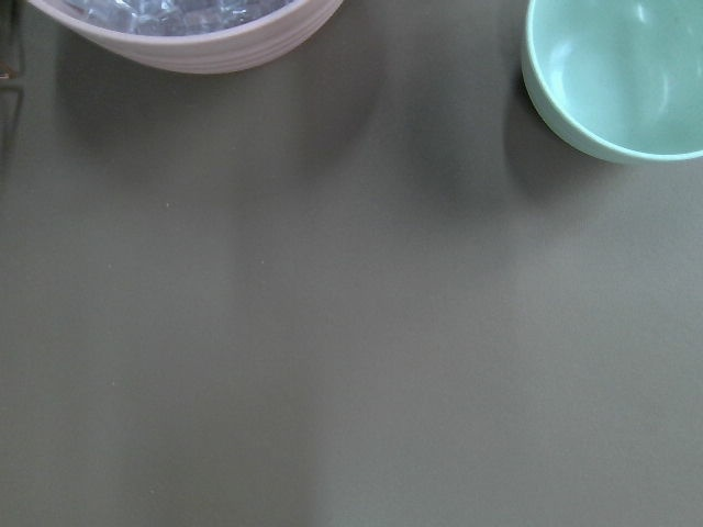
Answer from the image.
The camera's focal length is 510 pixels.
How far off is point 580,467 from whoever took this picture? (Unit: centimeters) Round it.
29cm
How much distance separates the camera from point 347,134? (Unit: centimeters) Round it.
31cm
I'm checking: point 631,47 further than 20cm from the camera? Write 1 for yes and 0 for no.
1
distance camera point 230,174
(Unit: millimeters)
308mm
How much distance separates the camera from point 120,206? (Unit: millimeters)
305mm
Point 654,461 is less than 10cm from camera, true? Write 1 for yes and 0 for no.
0
